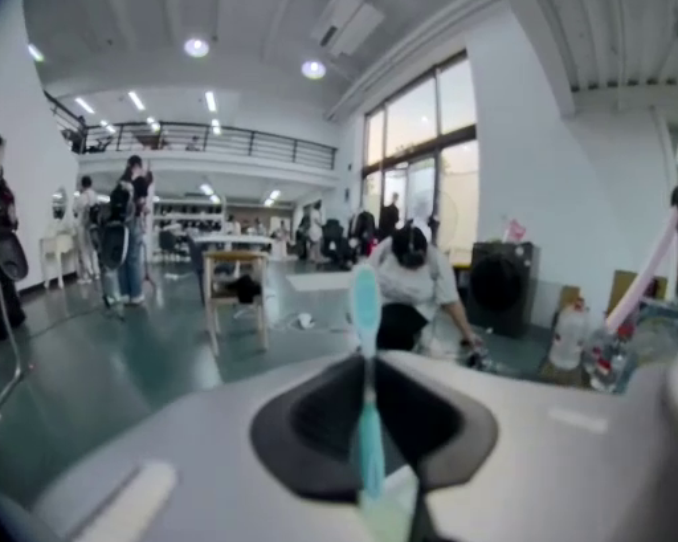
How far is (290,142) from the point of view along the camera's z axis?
5006 mm

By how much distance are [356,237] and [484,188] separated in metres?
2.709

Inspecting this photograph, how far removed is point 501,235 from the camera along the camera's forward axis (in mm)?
1903

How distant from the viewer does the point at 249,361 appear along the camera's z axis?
1.190m

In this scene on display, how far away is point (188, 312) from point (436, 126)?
4.516m

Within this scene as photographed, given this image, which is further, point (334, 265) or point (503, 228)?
point (334, 265)

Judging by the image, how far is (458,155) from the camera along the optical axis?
2588 mm

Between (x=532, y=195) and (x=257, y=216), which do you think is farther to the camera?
(x=257, y=216)

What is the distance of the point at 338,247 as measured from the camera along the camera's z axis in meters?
4.324

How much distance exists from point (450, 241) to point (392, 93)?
12.847ft

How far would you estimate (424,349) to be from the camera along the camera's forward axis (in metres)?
1.376

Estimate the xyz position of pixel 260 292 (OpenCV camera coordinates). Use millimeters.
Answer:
(-515, 141, 1280)

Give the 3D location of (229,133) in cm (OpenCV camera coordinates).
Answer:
(-301.9, -357.0, 432.9)

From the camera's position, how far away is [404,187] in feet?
12.431

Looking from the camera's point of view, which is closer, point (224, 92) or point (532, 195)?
point (532, 195)

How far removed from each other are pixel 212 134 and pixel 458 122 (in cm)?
574.4

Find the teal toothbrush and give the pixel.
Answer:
(371,448)

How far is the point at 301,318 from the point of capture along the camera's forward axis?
1.832 meters
